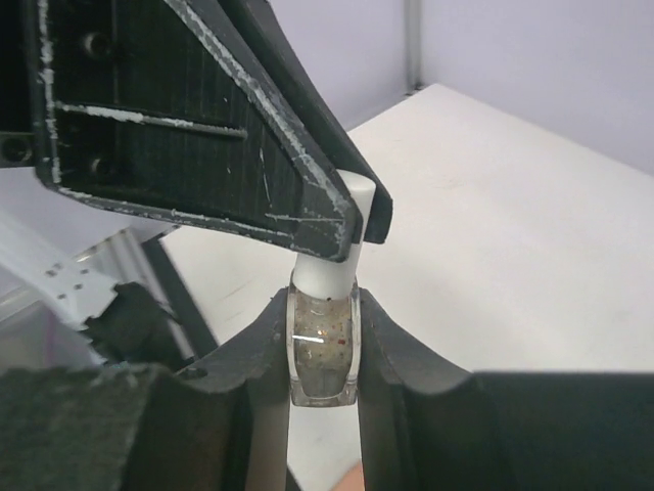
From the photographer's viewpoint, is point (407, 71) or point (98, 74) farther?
point (407, 71)

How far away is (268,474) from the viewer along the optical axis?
0.272 ft

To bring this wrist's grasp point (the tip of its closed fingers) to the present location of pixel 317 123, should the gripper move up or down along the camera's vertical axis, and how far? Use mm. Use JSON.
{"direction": "up", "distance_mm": 51}

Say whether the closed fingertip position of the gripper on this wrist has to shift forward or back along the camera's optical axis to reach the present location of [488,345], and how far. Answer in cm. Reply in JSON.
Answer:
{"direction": "forward", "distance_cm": 35.6}

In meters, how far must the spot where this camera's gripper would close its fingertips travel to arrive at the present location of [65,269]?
0.403

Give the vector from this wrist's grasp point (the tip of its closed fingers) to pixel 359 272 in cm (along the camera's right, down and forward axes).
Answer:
(4.9, 1.6, 46.5)

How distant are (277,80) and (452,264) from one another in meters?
0.534

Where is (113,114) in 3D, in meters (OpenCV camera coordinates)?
(-0.059, -0.038, 0.109)

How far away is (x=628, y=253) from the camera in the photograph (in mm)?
553

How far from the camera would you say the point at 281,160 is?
0.304ft

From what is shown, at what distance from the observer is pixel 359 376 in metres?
0.112

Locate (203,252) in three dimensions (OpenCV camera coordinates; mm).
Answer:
(-220, 2, 704)

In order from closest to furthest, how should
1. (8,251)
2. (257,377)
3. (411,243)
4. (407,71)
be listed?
(257,377)
(8,251)
(411,243)
(407,71)

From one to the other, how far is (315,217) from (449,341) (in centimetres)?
47.1

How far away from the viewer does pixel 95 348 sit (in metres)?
0.475

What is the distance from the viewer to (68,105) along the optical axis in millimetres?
103

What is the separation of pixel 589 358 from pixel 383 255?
30.0 centimetres

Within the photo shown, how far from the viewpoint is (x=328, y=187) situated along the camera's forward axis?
9.0 centimetres

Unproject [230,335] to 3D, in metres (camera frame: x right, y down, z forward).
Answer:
(-0.144, 0.123, 0.584)

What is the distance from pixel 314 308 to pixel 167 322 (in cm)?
51.8

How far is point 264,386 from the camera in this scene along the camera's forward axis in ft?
0.253

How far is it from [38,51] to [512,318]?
1.794ft

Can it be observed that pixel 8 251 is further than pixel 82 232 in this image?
No

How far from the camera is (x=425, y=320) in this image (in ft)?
1.779

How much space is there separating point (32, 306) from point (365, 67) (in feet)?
2.660

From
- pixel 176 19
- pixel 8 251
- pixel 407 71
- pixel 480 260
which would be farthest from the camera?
pixel 407 71

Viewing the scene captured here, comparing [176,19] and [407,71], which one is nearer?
[176,19]
